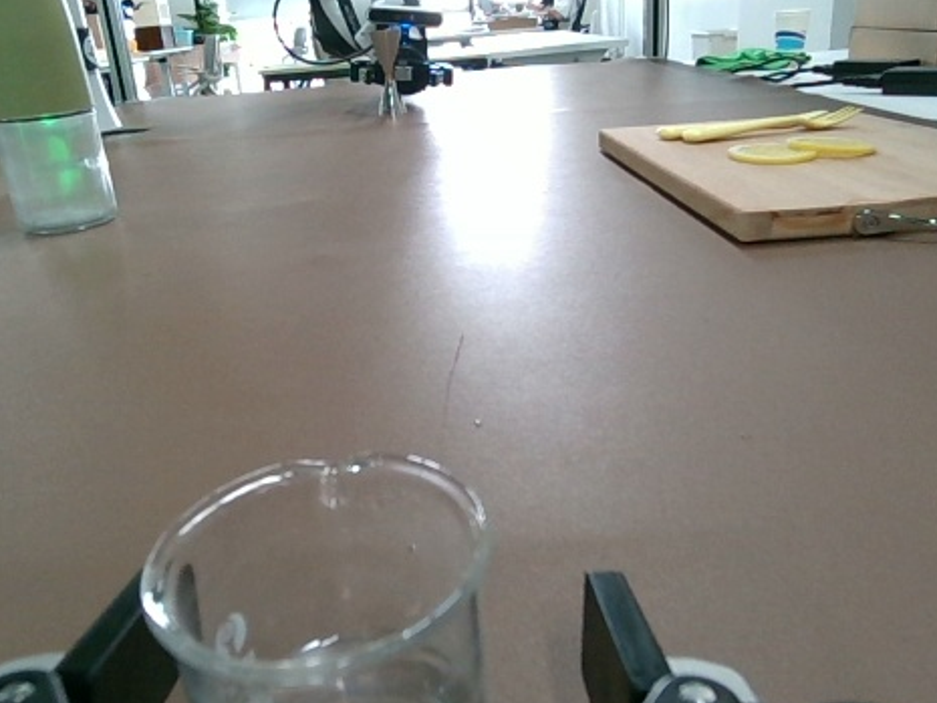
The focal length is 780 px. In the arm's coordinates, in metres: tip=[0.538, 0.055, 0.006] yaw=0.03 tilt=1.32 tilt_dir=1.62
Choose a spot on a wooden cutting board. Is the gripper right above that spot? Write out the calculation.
Wooden cutting board: pixel (925, 174)
Where the gripper would land: (395, 631)
Offset right in the picture ≈ 0.307 m
Offset up in the picture ≈ 0.329 m
Picture right, in the arm's axes = (cos(yaw), sin(yaw)) = (cos(0.03), sin(0.03)) = (1.000, 0.030)
Picture up, in the arm's axes = (-sin(yaw), cos(yaw)) = (-0.030, 1.000)
Move = offset right * picture right + offset up * picture up = 0.307 * (1.000, 0.030) + 0.329 * (-0.030, 1.000) = (0.297, 0.338) m
New position = tip + move = (0.538, 0.055) + (0.297, 0.338) = (0.835, 0.393) m
Distance to move = sqrt(0.297^2 + 0.338^2) = 0.450 m
Lined up (within 0.02 m)? 0.450 >= 0.02, so no
